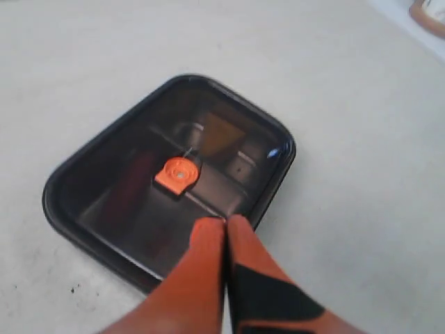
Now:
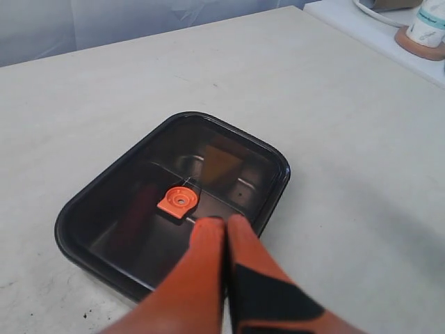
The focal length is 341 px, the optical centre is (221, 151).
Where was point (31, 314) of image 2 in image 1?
[15, 286]
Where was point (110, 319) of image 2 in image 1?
[98, 295]
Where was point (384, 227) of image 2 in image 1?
[385, 211]
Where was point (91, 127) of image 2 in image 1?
[83, 86]
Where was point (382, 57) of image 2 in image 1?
[393, 30]
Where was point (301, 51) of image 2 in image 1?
[311, 18]
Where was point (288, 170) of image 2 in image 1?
[293, 148]
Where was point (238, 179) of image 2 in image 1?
[239, 152]
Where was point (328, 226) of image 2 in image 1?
[329, 207]
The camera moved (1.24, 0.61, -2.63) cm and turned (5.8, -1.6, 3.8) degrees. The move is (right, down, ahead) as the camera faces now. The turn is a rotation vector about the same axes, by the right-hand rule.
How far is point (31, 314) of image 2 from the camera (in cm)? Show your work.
Match in image 1: (15, 286)
Lens distortion: small
With the camera's turn undone = (15, 286) rotated by (-5.8, 1.6, -3.8) degrees = (29, 339)
Shift in y = 339 - 314 = 25 px
Pixels from centre = 339 - 151 = 188 px
Depth = (focal length * move down - pixels from centre * move ahead) / shift = (341 * 0.61 - 188 * (-2.63)) / 25 = (208.01 - (-494.44)) / 25 = 702.45 / 25 = 28.1 cm
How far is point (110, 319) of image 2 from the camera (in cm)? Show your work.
Match in image 1: (98, 295)
Lens distortion: small
With the camera's turn undone = (98, 295) rotated by (-5.8, 1.6, -3.8) degrees = (114, 344)
Shift in y = 344 - 319 = 25 px
Pixels from centre = 344 - 151 = 193 px
Depth = (focal length * move down - pixels from centre * move ahead) / shift = (341 * 0.61 - 193 * (-2.63)) / 25 = (208.01 - (-507.59)) / 25 = 715.6 / 25 = 28.6 cm
